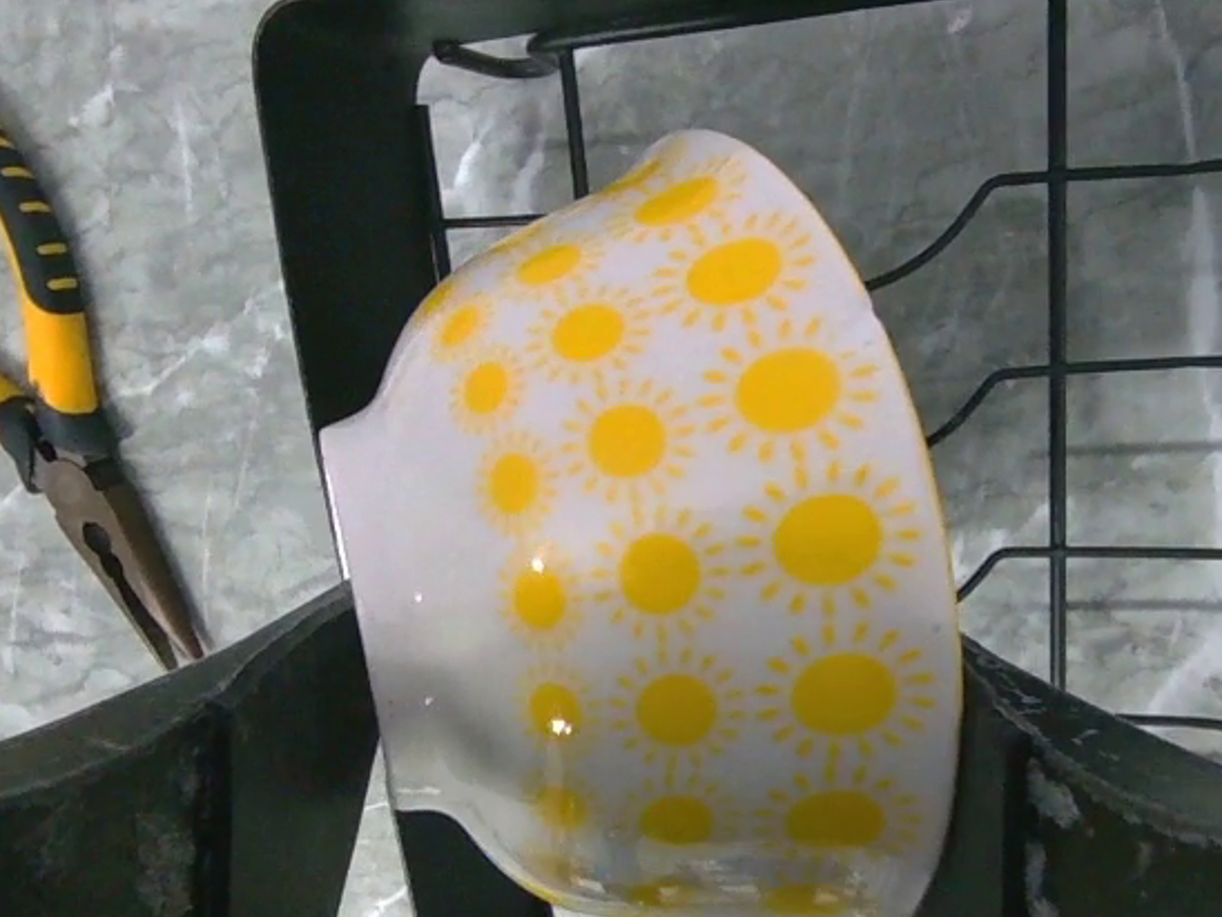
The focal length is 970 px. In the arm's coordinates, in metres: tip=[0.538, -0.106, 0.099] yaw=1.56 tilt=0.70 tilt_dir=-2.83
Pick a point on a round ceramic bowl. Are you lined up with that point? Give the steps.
Round ceramic bowl: pixel (638, 527)
Spot straight below the gripper: (627, 596)
Error right in the picture ≈ 0.017 m
Error up in the picture ≈ 0.025 m
Picture right, in the arm's axes = (cos(yaw), sin(yaw)) = (cos(1.56), sin(1.56)) = (0.011, 1.000)
Picture up, in the arm's axes = (-sin(yaw), cos(yaw)) = (-1.000, 0.011)
Move = error right × picture right + error up × picture up = 0.017 × (0.011, 1.000) + 0.025 × (-1.000, 0.011) = (-0.025, 0.017) m
New position = tip + move = (0.538, -0.106) + (-0.025, 0.017) = (0.513, -0.089) m
Length of the move = √((-0.025)² + 0.017²) = 0.030 m
Lined up (within 0.02 m)? 0.030 ≥ 0.02, so no
